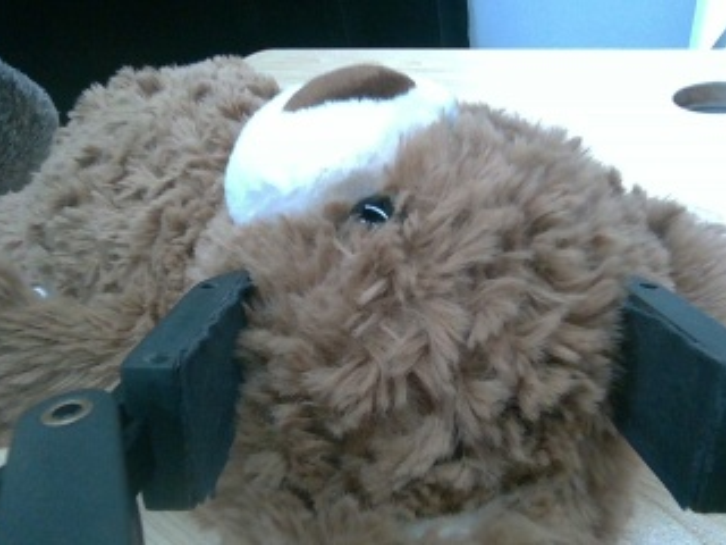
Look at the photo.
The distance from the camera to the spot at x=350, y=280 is 83 mm.
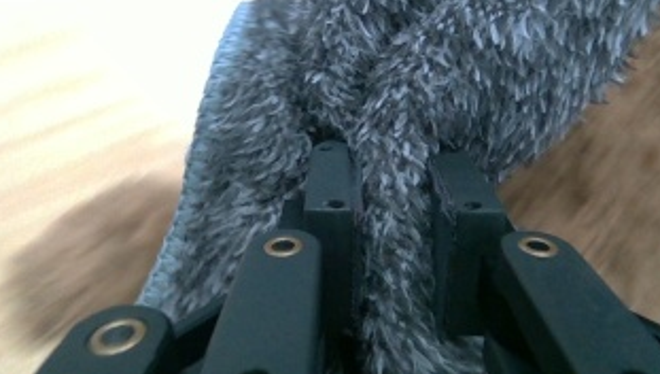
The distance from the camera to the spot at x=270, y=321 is 60 mm.
